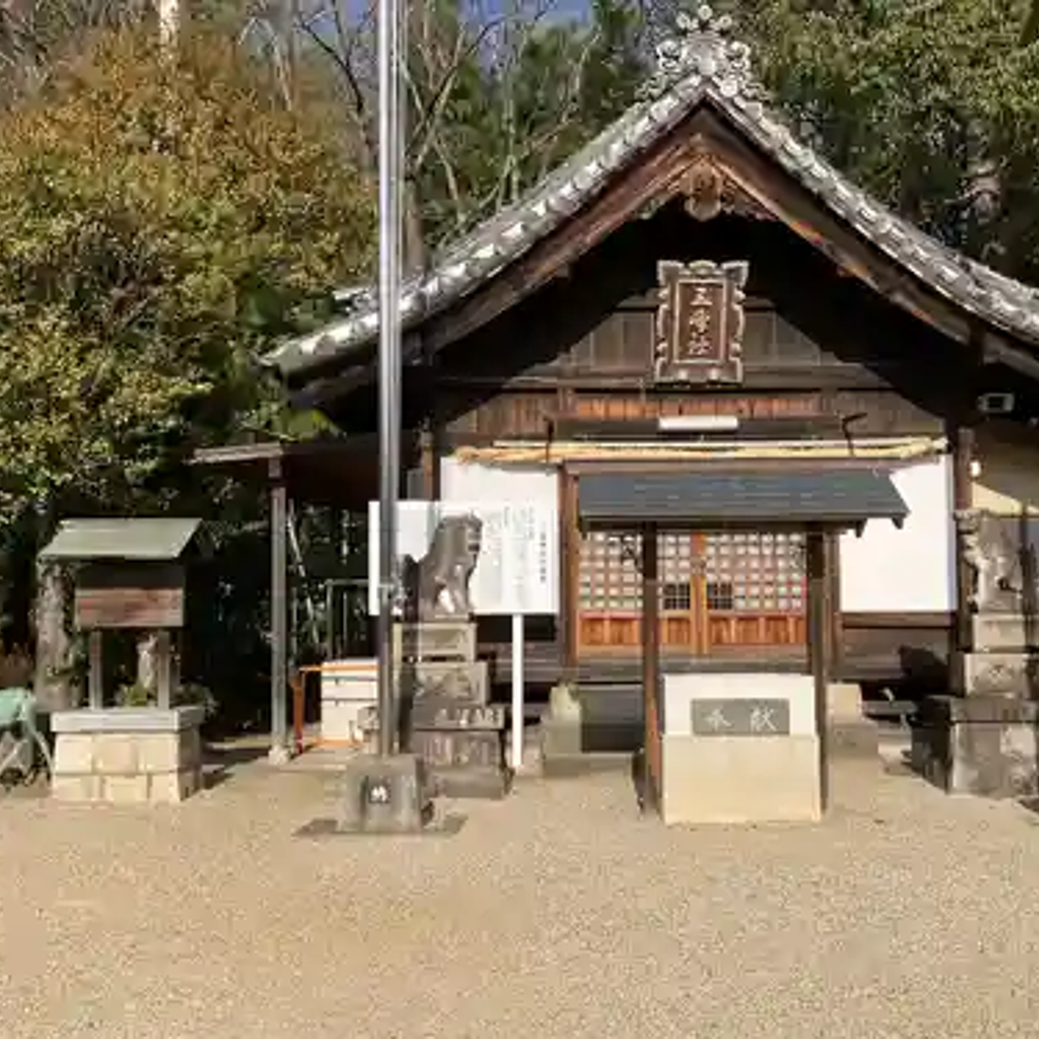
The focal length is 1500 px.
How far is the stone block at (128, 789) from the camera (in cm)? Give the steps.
Edges: (100, 790), (149, 789)
True size ≈ 38.0 cm
Size in pixels = √((149 − 100)² + (790 − 789)²) = 49 px
Depth = focal length × true size / size in pixels = 1500 × 38.0 / 49 = 1163.3 cm
